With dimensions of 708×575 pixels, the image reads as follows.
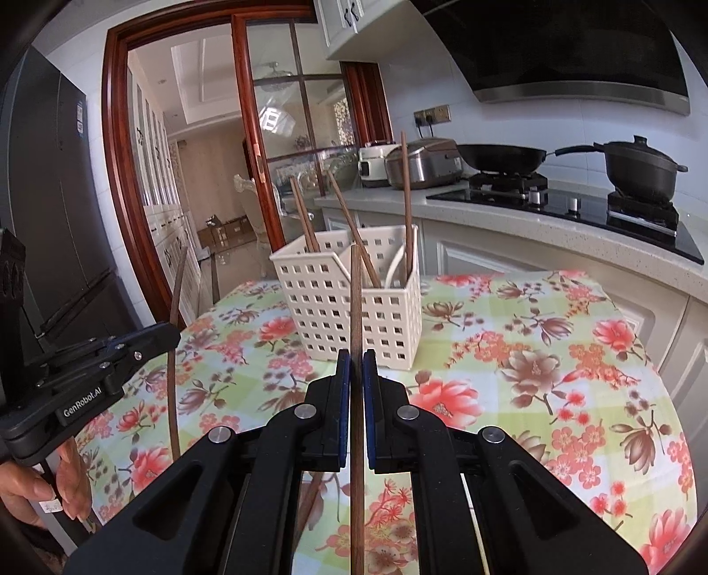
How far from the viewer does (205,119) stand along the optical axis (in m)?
3.502

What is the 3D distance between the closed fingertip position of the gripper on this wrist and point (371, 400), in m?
0.044

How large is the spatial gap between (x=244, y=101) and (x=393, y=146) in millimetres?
841

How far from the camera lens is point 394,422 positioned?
7.3cm

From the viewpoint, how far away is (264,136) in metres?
1.282

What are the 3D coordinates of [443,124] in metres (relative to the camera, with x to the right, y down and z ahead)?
(0.441, -0.848, 1.148)

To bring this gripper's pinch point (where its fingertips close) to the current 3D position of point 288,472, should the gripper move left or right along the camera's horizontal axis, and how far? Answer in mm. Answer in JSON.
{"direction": "left", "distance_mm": 17}

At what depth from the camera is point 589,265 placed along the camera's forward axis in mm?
369

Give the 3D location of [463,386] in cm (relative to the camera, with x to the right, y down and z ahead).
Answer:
(11.5, 10.1, 26.6)

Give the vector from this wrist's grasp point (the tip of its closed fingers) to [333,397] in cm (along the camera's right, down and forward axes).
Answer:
(-0.9, -0.2, -4.4)

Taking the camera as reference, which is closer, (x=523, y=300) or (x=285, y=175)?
(x=523, y=300)

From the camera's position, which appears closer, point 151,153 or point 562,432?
point 562,432

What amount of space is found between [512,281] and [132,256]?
4.953 ft

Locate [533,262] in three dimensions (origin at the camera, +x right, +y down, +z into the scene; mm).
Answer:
(383, -64, 498)

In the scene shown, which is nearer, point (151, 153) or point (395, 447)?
point (395, 447)

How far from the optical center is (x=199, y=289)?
293.6 centimetres

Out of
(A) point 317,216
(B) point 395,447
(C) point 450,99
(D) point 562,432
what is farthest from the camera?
(A) point 317,216

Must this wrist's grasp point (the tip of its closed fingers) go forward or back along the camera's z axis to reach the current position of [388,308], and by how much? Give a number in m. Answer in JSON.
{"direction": "forward", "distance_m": 0.140}

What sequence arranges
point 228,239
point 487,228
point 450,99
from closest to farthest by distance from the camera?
point 487,228 → point 450,99 → point 228,239

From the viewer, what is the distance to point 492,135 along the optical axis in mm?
946

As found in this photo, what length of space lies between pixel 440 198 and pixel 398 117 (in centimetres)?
100.4

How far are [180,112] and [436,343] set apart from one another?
4519mm

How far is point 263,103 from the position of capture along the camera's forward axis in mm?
1202

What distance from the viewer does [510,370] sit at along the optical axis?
0.266m

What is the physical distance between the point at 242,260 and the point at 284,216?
8.287 feet

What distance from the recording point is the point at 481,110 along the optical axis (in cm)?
92.9

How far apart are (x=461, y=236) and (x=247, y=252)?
392.7 centimetres
